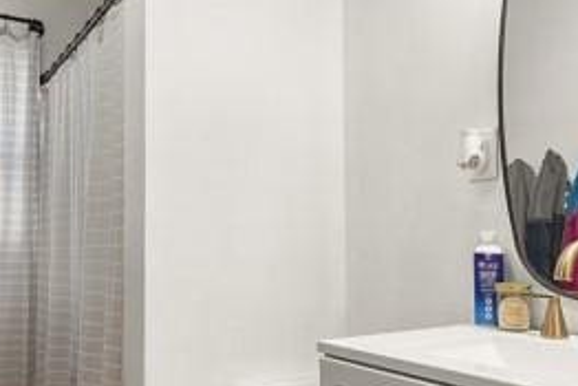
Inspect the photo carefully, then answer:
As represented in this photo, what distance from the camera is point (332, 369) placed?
1.04 metres

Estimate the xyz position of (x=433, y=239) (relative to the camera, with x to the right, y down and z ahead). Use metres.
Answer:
(0.36, 0.13, 1.52)

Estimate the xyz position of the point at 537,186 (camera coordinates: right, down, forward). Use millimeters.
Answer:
(529, -4, 1321)

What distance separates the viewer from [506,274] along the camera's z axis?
1.35m

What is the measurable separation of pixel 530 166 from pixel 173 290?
90 cm

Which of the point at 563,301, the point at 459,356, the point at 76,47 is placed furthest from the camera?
the point at 76,47

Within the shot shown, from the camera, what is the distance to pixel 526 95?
135 cm

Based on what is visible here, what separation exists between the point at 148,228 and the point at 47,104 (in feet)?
5.43

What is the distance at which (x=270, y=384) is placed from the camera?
1555 millimetres

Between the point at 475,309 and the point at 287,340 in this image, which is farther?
the point at 287,340

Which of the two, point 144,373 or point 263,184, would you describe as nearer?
point 144,373

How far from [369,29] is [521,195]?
2.31 feet

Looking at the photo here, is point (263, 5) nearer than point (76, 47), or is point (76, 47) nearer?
point (263, 5)

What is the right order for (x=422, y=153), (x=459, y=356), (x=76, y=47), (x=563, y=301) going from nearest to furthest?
1. (x=459, y=356)
2. (x=563, y=301)
3. (x=422, y=153)
4. (x=76, y=47)

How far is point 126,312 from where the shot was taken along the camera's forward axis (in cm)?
148

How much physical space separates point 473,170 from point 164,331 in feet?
2.86

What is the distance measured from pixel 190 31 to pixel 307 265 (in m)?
0.77

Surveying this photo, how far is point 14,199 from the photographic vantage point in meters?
2.65

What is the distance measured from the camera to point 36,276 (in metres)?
2.64

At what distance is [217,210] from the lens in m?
1.54

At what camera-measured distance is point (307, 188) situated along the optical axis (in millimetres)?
1733

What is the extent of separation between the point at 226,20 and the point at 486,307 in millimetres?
1028

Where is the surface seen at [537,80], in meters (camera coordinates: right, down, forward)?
(0.53, -0.24, 1.34)
